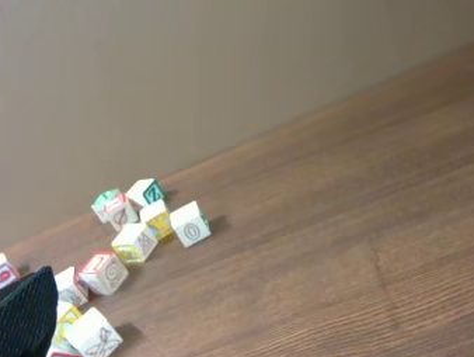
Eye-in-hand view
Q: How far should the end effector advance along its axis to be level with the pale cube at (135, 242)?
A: 30.8 centimeters
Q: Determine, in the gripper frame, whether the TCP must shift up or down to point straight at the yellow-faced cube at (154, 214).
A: Down
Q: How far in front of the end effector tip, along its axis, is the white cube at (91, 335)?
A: 18.7 centimeters
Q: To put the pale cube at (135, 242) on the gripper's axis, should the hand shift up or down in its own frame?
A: Down
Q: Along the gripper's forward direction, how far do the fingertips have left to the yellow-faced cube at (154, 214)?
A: 34.0 centimeters
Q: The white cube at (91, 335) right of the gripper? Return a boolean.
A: False
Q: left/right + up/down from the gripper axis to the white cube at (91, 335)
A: 14.9 centimeters left, then 22.9 centimeters down
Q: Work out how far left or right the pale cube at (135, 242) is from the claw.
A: 14.9 centimeters left
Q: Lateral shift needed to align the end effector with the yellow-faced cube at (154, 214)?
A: 13.5 centimeters left
